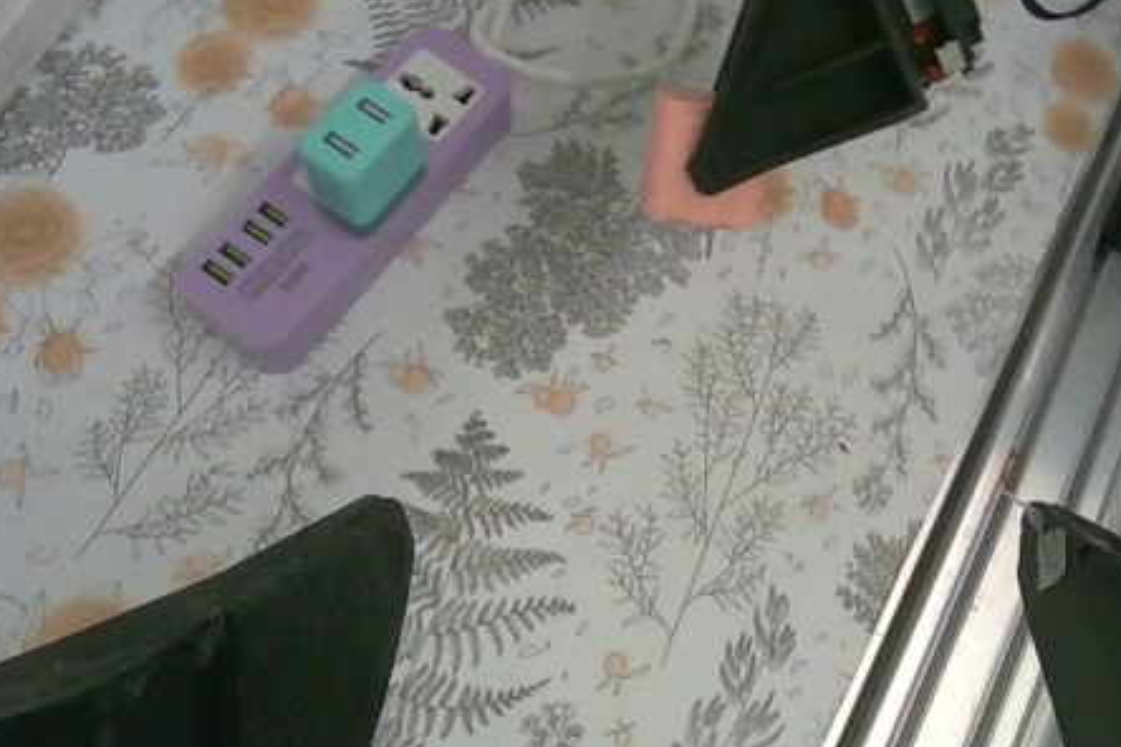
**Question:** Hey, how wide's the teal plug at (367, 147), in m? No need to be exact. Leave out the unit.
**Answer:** 0.05

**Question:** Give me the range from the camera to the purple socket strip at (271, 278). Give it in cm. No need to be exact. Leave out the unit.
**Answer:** 38

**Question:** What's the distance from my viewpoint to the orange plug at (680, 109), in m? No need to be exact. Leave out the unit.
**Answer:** 0.33

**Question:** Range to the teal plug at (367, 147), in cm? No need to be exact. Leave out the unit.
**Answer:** 35

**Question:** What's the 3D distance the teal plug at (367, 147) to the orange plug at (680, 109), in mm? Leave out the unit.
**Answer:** 114

